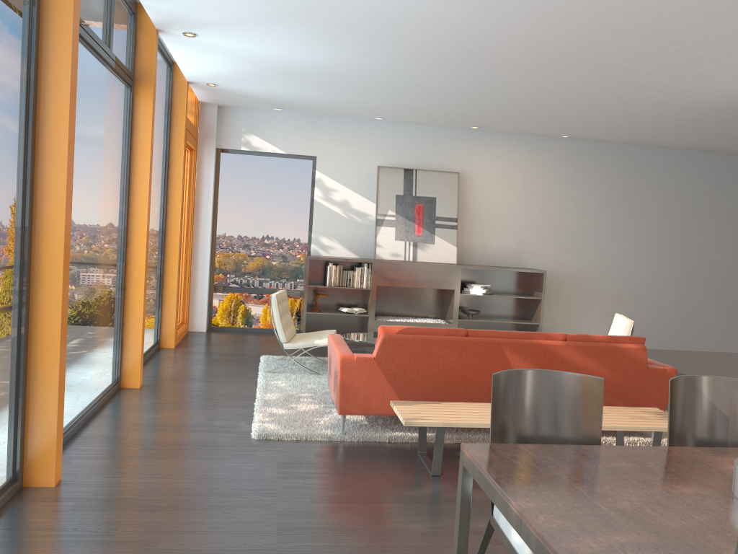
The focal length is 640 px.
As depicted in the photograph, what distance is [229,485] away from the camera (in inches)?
145

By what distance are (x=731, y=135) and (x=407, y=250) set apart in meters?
4.62

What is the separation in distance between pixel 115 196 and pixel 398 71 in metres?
3.00

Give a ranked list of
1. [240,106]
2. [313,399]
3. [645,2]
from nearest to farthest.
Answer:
[645,2], [313,399], [240,106]

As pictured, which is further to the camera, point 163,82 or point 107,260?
point 163,82

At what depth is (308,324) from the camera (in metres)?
9.12

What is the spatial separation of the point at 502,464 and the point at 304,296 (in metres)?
6.47

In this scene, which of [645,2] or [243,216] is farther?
[243,216]

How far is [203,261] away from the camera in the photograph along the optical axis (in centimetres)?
888

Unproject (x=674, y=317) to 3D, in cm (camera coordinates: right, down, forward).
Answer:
(484, 73, 1011)

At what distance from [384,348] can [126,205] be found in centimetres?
268

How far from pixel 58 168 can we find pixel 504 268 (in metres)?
6.60

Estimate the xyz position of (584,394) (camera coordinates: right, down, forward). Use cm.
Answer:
(89, 51, 264)

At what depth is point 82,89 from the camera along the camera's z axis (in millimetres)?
4219

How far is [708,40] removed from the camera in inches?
193

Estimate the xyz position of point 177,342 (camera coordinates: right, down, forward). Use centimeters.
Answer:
(-237, 88, 791)

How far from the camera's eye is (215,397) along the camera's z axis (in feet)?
18.2

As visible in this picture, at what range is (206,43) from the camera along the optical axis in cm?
587

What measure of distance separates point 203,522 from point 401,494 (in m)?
1.14

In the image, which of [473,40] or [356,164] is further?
[356,164]

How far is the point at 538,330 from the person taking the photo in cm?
913

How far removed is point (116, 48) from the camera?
5.00 meters

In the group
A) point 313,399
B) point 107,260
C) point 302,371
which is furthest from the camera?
point 302,371
